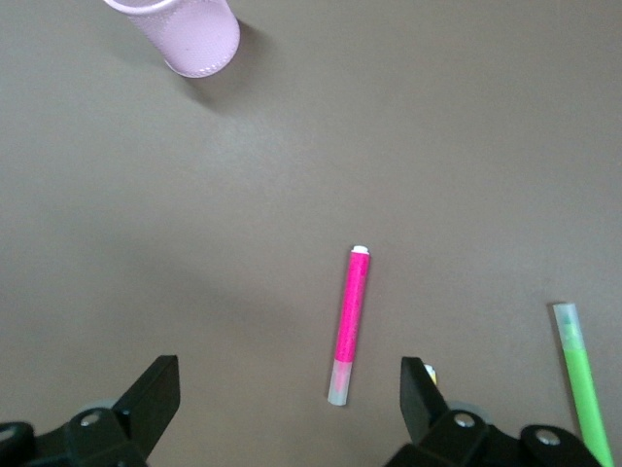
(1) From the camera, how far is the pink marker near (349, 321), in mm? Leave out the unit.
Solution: 315
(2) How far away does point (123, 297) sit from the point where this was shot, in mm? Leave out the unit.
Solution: 356
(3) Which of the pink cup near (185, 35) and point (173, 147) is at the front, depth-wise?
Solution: pink cup near (185, 35)
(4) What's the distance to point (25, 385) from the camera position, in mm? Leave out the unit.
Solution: 359
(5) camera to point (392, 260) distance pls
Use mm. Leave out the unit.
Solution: 325
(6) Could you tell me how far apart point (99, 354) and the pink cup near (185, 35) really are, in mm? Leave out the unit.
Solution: 296
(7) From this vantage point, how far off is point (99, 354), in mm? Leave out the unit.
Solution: 353
